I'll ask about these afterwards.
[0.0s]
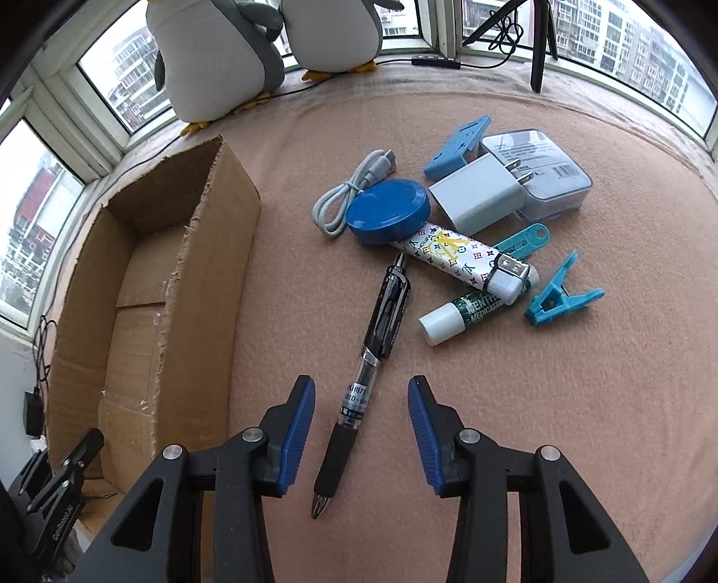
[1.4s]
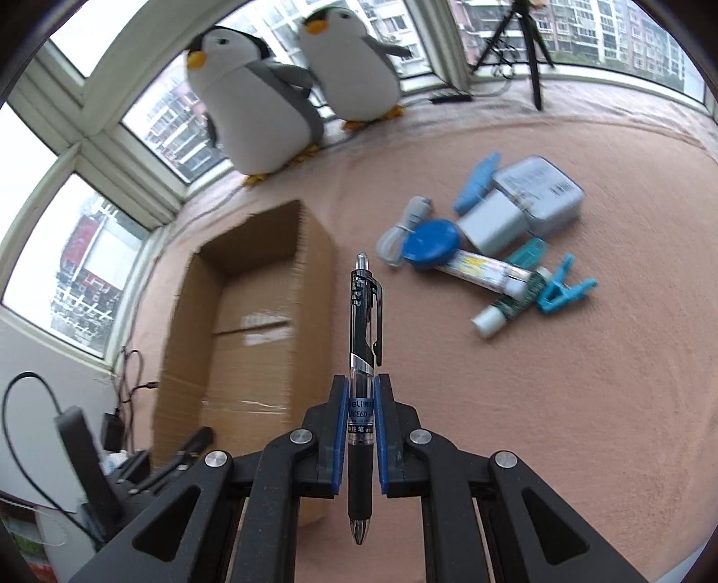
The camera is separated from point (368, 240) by 26.6 cm.
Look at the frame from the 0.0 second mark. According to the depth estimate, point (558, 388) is 11.7 cm from the camera.
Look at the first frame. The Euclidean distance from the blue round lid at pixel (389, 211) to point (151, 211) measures 21.2 cm.
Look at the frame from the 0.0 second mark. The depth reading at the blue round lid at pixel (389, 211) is 14.5 cm.
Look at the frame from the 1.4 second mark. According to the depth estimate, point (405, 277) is 23.2 cm from the camera.
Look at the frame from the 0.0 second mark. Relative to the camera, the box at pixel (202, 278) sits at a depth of 12.0 cm.
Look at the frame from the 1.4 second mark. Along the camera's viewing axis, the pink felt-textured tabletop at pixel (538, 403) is 15.2 cm out.
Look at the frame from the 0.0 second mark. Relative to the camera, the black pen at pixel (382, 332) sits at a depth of 13.5 cm.
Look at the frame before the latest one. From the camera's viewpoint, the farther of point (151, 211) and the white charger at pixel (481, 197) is point (151, 211).
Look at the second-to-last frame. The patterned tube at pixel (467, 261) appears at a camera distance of 12.4 cm.
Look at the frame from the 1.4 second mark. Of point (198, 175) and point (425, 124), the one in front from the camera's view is point (425, 124).
